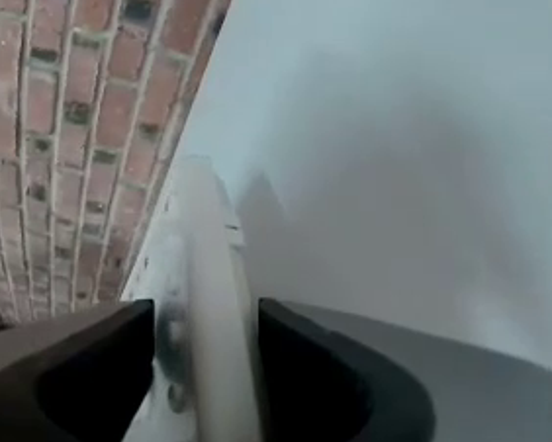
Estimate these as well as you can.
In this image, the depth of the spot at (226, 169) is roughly 255 millimeters.
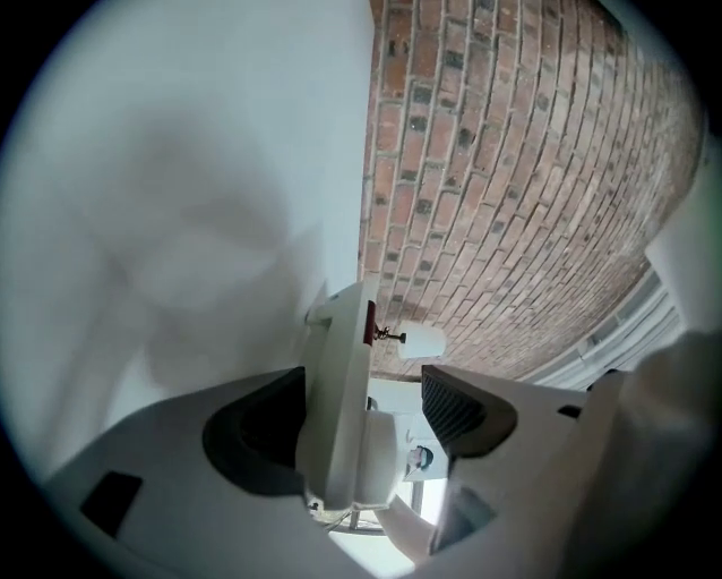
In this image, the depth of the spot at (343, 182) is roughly 234 millimeters.
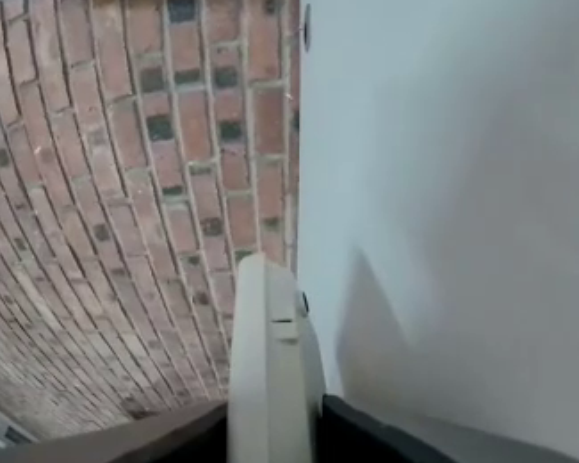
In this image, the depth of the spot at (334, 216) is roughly 271 millimeters.
